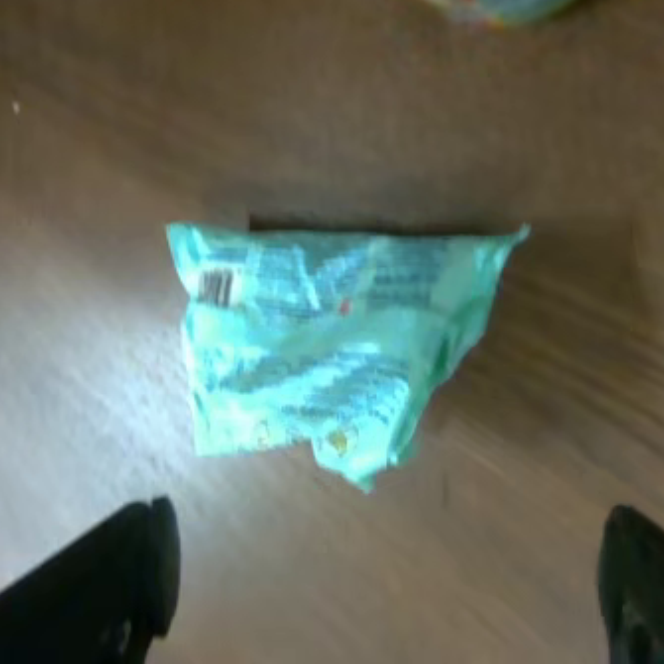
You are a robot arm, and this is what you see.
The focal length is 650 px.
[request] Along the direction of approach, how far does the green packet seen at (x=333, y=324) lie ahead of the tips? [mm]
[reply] That'd be 83 millimeters.
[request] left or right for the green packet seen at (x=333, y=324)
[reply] left
